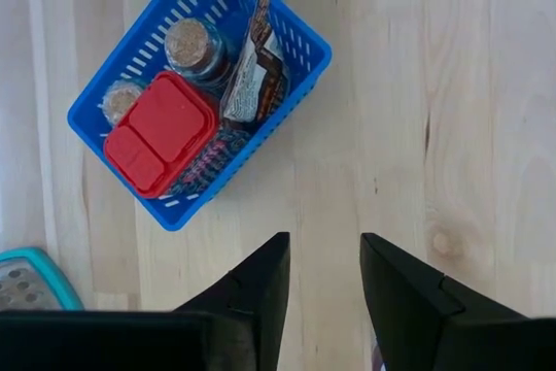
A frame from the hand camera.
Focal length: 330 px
<question>Suppose the right side of the image were blacked out. Would the red-lidded container at x=165, y=129 be hidden? Format: JSON</question>
<answer>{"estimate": "no"}</answer>
<question>If you stood behind the camera looking the way it points, which hand would be on the side of the red-lidded container at x=165, y=129: left or right? Format: JSON</question>
<answer>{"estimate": "left"}</answer>
